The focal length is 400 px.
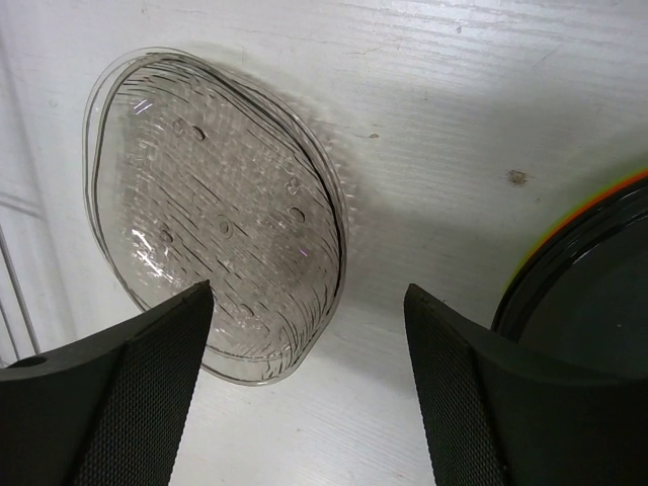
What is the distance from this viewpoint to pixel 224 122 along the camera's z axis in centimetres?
18.2

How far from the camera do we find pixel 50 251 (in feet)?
0.931

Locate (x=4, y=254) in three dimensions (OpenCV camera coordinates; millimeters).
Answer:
(-253, 4, 310)

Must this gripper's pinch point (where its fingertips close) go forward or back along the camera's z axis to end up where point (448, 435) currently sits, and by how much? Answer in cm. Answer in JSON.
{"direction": "back", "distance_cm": 5.2}

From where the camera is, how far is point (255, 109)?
173 millimetres

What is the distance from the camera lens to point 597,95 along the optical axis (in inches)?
4.84

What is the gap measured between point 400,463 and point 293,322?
10.2 cm

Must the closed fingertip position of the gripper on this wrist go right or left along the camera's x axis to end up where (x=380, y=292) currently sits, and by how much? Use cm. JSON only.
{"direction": "right", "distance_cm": 3.2}

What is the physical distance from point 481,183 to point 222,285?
14.7cm

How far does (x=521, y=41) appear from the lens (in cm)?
12.5

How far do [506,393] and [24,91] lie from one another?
285 mm

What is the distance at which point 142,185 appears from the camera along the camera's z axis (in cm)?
21.9

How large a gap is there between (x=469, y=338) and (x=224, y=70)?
14.8cm

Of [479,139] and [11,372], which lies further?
[479,139]

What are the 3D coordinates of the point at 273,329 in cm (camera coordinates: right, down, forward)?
(-2.8, 4.5, 22.2)

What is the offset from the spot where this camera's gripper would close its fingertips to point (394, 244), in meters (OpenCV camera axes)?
(0.037, -0.019, 0.022)

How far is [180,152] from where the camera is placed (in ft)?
0.654

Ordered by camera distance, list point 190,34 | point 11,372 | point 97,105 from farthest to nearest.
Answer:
point 97,105 > point 190,34 > point 11,372

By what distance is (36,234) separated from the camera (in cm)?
28.2

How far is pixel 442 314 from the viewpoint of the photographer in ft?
0.365

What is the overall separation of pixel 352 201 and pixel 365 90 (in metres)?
0.045

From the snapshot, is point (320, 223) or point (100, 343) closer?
point (100, 343)

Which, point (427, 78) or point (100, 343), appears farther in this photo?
point (427, 78)

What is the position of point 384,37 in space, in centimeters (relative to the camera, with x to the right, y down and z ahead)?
(2.1, -7.6, 14.1)

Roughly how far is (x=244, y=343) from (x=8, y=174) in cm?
20.1

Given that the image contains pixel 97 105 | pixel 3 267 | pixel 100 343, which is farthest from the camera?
pixel 3 267

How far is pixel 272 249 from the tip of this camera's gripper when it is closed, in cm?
5.6
